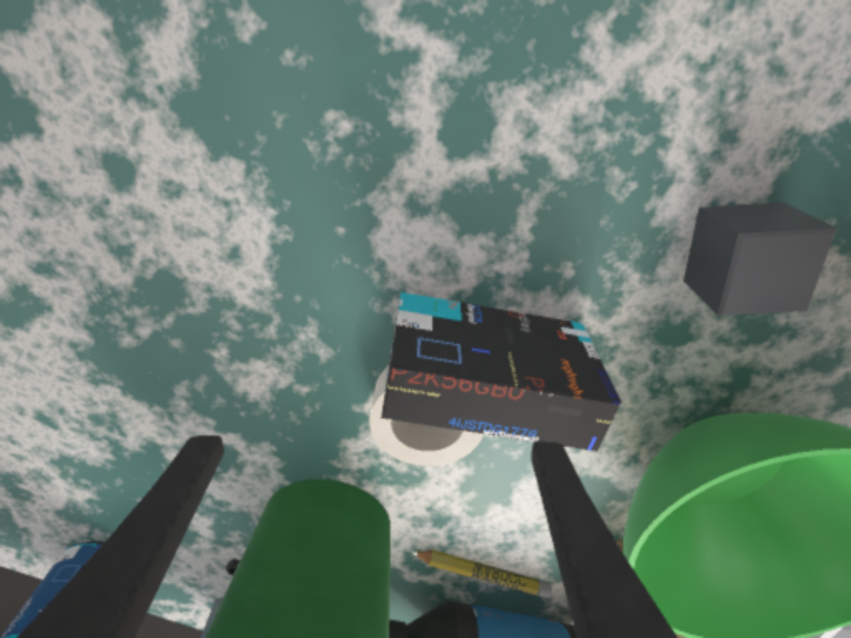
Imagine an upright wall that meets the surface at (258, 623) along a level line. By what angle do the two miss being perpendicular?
86 degrees.

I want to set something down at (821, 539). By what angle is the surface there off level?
58 degrees.

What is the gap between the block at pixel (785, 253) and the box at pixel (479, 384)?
4.2 cm.

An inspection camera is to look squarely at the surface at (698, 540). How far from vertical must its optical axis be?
51 degrees.

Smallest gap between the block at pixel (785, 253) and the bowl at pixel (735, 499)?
4.4 cm.

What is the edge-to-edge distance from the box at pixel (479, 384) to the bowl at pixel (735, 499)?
3.8 cm.

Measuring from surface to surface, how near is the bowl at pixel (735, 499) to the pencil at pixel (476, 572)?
7.5 cm.

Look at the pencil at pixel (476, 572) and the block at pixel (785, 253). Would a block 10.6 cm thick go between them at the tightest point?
Yes.

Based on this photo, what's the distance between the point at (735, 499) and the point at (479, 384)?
18.7 cm.

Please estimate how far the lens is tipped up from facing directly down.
30 degrees.

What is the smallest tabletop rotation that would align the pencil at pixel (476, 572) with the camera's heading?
70 degrees.

